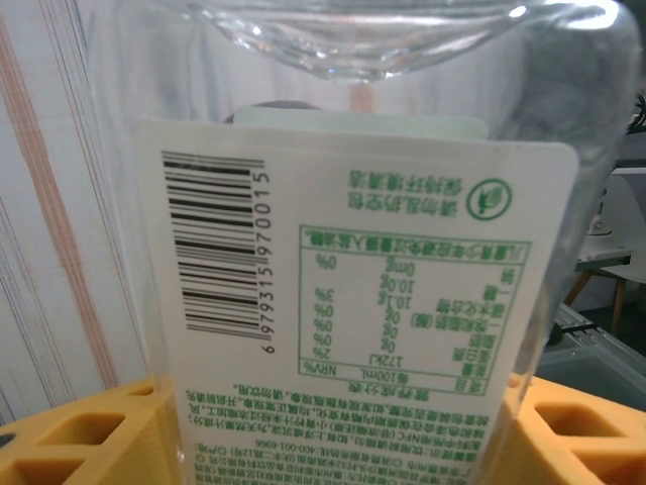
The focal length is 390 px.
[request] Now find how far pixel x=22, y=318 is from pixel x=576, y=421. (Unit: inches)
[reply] about 34 in
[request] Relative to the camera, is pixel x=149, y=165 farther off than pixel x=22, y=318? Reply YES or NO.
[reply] NO
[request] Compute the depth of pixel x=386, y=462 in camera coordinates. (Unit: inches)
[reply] about 3 in
